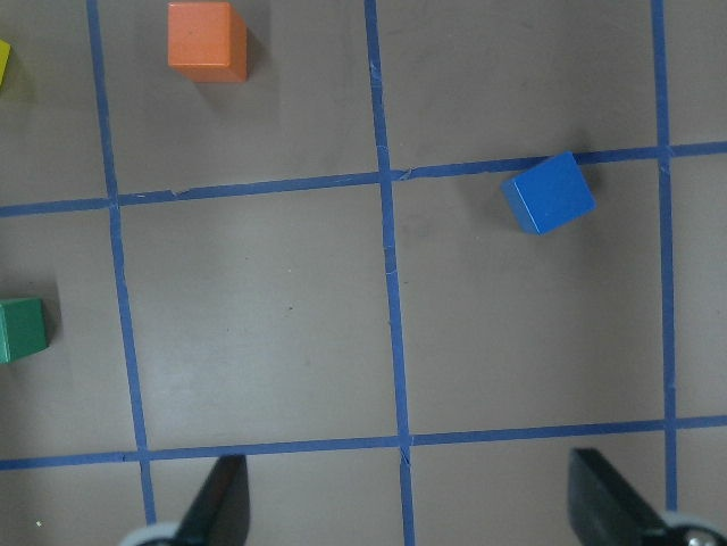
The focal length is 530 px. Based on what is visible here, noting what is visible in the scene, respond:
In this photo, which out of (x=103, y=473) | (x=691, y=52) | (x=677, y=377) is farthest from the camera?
(x=103, y=473)

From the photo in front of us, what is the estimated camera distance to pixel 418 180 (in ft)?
1.50

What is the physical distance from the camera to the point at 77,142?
46.9cm

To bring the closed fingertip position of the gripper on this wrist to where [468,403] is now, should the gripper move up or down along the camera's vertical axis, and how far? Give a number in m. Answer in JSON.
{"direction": "down", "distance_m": 0.059}

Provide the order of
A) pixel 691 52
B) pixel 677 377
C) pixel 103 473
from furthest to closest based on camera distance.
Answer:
pixel 103 473, pixel 677 377, pixel 691 52

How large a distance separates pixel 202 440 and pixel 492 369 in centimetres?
27.5

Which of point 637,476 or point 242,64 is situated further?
point 637,476

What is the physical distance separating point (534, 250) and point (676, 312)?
0.441 feet

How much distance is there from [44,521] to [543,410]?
0.49m

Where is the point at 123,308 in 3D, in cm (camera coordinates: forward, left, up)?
(48.2, 22.1, -3.3)

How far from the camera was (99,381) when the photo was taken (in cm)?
49.0

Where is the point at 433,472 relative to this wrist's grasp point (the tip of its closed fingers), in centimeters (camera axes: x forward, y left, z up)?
(32.4, -5.0, -12.5)

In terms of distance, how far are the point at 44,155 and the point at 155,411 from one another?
0.25 metres

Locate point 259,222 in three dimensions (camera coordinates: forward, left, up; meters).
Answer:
(0.468, 0.094, 0.045)

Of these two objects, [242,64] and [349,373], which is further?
[349,373]

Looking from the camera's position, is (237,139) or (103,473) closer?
(237,139)

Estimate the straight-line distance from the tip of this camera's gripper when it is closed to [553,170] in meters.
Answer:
0.31

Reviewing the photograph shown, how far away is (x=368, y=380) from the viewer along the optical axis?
1.569 feet

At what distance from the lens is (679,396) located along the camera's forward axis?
465 millimetres

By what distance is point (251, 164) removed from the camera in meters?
0.46

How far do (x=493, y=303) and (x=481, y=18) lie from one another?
24.1 centimetres

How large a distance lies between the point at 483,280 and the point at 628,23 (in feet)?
0.80

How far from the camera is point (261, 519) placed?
49.7 centimetres

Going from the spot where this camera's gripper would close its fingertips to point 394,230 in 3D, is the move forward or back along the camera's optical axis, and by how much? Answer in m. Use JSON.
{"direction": "forward", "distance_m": 0.303}

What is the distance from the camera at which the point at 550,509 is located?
48.2 centimetres

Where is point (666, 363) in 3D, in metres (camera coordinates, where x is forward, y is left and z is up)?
(0.463, -0.264, -0.079)

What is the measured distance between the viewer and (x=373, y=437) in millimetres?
484
